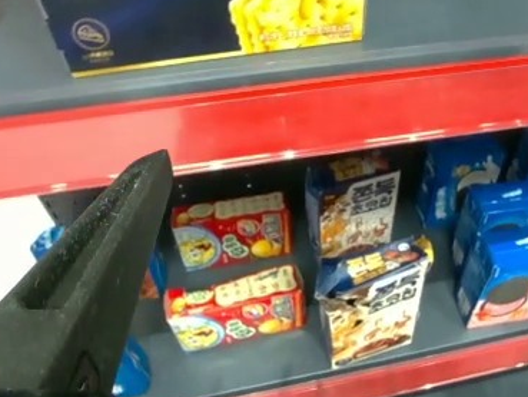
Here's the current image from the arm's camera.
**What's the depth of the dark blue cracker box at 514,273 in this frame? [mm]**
It's 510mm away.

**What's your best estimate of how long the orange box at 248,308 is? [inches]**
About 5.8in.

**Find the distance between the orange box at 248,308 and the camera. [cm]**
52.6cm, roughly.

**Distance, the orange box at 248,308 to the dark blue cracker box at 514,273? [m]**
Around 0.290m, point to point.

